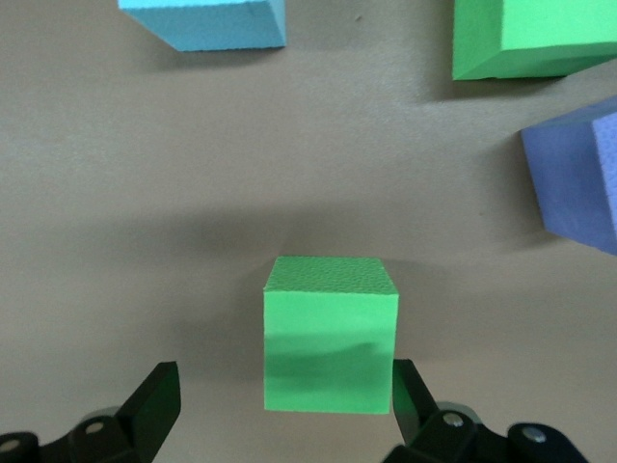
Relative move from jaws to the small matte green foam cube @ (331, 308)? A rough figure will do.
right by 20 millimetres, up by 27 millimetres and forward by 2 millimetres
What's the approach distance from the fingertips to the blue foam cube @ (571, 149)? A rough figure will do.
10 millimetres
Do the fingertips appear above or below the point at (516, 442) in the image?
above
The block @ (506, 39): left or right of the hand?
right
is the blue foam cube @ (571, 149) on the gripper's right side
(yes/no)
yes
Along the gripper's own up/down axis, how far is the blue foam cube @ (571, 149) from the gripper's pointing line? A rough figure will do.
up by 96 millimetres
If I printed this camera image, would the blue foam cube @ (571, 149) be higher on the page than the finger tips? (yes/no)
yes
